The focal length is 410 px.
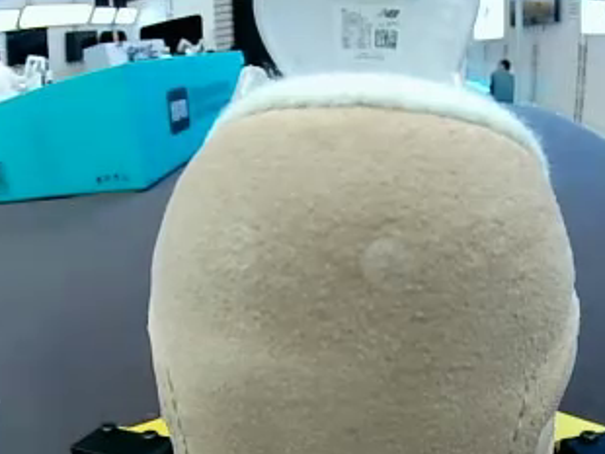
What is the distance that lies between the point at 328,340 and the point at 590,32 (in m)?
5.111

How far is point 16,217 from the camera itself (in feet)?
1.365

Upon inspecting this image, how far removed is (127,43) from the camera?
21.383 ft

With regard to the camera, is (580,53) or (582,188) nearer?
(582,188)

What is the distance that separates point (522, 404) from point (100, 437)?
8.2cm

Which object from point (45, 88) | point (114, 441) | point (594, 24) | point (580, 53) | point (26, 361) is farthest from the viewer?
point (580, 53)

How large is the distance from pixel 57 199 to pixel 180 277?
49.2cm

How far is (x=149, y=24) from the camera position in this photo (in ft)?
21.864

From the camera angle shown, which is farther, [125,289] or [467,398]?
[125,289]

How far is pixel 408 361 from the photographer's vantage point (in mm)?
48

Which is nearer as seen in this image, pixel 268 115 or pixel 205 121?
pixel 268 115

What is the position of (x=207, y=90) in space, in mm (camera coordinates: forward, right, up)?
(576, -144, 199)

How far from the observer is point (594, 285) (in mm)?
197

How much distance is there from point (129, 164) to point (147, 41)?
290.45 inches

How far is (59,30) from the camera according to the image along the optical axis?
587.9cm

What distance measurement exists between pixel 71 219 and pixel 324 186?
411mm

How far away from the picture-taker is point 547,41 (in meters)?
4.553

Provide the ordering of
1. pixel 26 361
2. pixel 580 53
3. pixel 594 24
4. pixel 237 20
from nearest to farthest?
pixel 26 361 < pixel 594 24 < pixel 580 53 < pixel 237 20

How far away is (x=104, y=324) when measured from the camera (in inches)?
8.35

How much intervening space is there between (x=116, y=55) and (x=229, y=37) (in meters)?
2.038

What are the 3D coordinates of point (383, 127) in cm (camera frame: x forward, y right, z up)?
(5.0, 1.0, 1.3)

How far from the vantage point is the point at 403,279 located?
0.157ft

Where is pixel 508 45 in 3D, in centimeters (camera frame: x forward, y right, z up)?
(492.8, 279.9, 264.4)
